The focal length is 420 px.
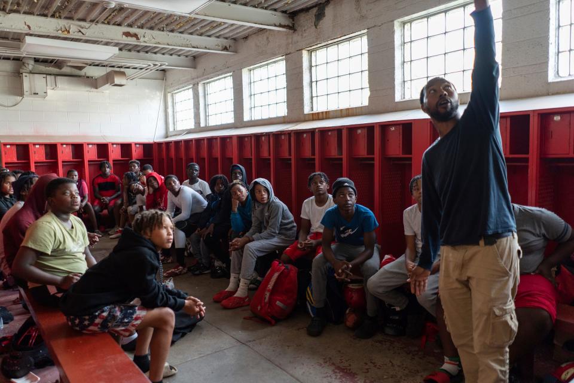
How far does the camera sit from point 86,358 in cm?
231

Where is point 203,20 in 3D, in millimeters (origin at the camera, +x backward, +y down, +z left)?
(-7816, -3160, 1544)

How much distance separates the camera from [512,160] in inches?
161

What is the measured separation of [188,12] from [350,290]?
13.9 ft

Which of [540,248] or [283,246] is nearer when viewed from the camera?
[540,248]

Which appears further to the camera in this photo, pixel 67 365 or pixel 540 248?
pixel 540 248

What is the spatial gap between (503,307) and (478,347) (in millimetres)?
235

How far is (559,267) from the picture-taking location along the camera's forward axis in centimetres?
329

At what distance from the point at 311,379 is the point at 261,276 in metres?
2.26

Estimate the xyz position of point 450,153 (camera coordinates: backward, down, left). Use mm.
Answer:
(-2049, -184, -793)

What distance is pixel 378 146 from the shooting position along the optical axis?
197 inches

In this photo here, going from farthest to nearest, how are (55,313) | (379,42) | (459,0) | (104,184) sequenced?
1. (104,184)
2. (379,42)
3. (459,0)
4. (55,313)

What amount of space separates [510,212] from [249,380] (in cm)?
217

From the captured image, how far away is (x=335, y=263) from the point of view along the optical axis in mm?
3977

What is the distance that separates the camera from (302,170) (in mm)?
6465

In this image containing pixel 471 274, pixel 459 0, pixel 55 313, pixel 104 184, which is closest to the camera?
pixel 471 274

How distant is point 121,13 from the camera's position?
24.1 ft

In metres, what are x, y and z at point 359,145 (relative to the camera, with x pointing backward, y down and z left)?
(-5.38, -0.59, -0.93)

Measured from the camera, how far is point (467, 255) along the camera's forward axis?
198cm

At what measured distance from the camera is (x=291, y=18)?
24.2ft

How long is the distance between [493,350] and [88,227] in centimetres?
919

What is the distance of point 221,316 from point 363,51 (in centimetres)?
440

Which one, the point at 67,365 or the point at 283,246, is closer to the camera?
the point at 67,365
